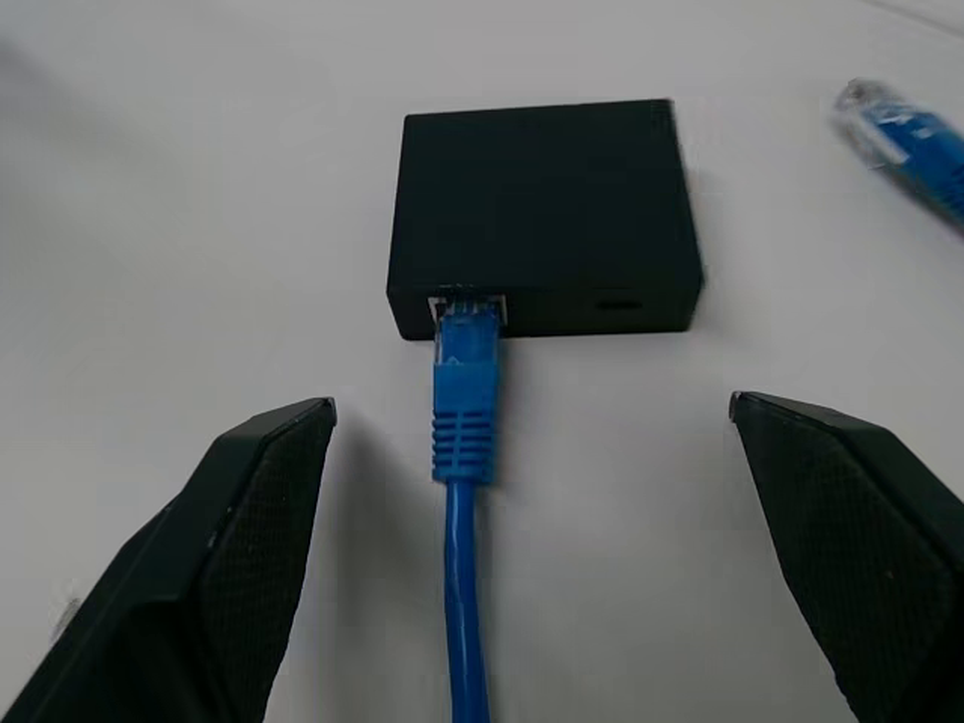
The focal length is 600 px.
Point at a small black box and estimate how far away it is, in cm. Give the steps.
Position in the image: (550, 210)
Opposite edges: (395, 228), (690, 214)
Size in the image = sqrt((690 - 395)^2 + (228 - 214)^2) = 295 px
True size: about 5.5 cm
Distance = focal length * true size / size in the image = 600 * 5.5 / 295 = 11.2 cm
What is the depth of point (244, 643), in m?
0.07
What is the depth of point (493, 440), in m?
0.10
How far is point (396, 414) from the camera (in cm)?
11.4
